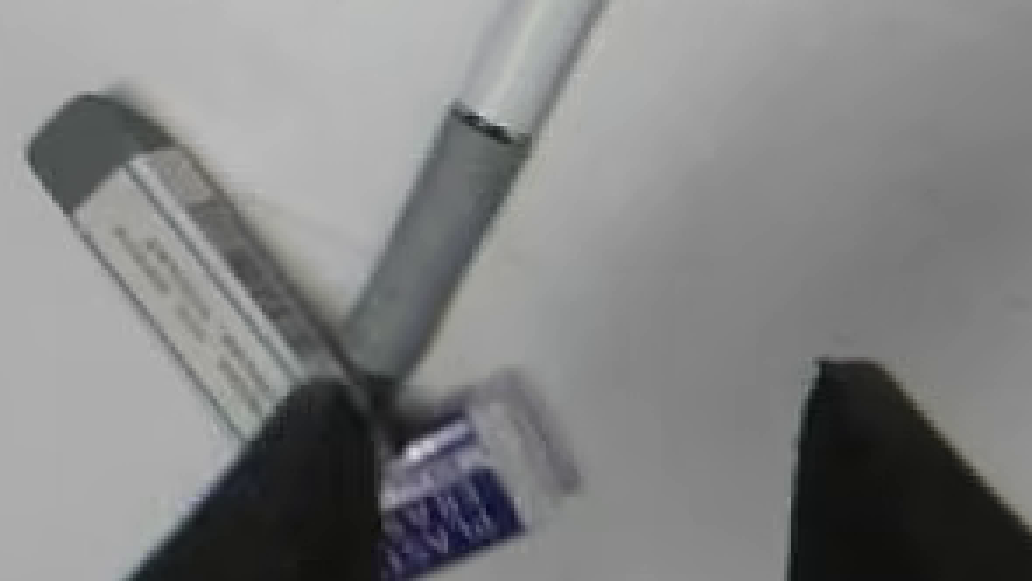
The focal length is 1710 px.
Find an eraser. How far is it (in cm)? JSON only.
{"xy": [481, 491], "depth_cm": 23.7}
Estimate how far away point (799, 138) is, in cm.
23.0
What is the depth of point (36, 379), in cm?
24.5
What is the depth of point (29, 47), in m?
0.23
